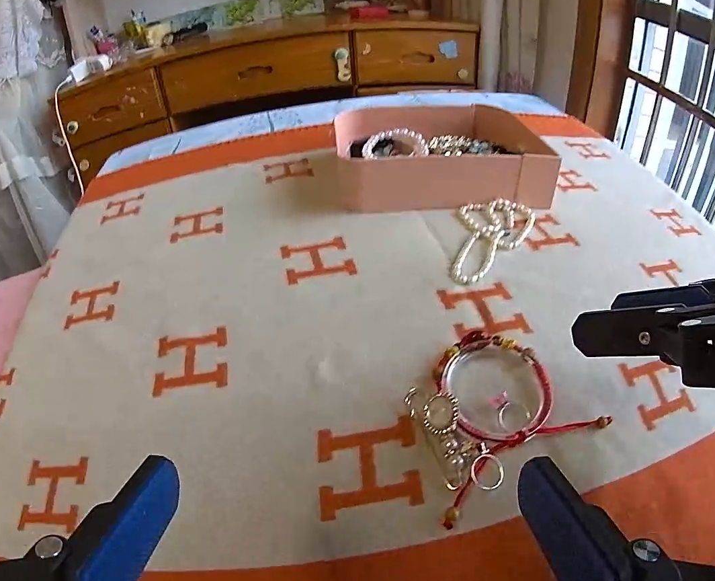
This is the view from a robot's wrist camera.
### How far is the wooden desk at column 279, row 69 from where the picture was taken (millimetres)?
942 mm

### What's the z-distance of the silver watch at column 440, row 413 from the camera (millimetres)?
189 mm

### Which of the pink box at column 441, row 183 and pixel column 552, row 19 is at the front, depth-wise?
the pink box at column 441, row 183

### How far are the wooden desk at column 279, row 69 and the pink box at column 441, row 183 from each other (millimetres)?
843 mm

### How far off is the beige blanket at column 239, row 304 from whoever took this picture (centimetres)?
25.2 cm

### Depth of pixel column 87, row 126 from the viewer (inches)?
35.5 in

